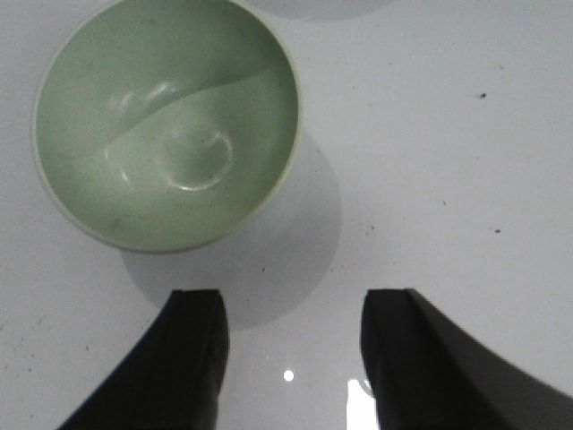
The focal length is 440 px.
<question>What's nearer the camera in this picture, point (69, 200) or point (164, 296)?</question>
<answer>point (69, 200)</answer>
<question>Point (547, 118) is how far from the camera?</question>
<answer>0.269 m</answer>
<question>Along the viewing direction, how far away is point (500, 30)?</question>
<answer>0.282 m</answer>
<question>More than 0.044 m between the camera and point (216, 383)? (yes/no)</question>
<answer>yes</answer>
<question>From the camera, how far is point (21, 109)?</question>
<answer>0.290 m</answer>
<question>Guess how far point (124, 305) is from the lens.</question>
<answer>0.261 m</answer>
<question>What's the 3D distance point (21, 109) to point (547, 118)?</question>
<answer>0.331 m</answer>
